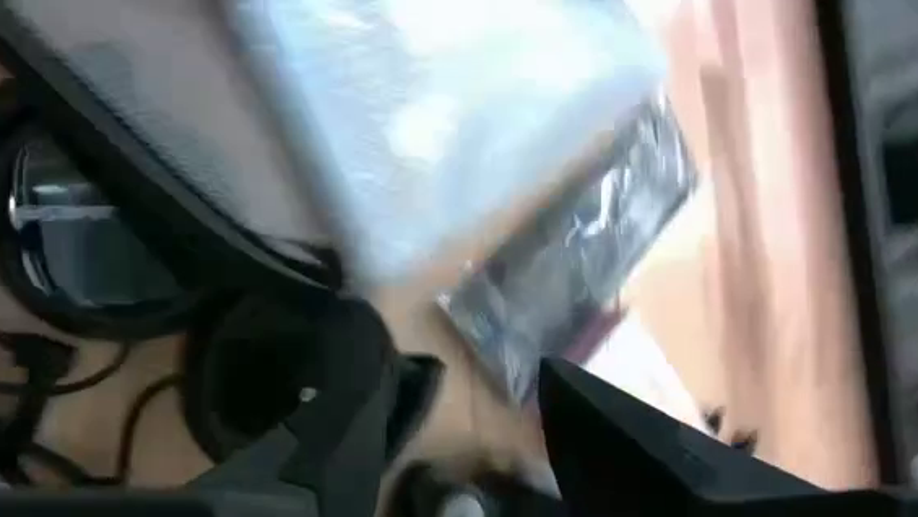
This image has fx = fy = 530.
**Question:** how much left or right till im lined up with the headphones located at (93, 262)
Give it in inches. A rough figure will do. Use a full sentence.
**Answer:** Laterally, the headphones located at (93, 262) lies away from the gripper tips by 5 inches to the left.

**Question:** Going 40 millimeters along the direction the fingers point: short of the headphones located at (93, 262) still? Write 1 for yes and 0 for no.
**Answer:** 1

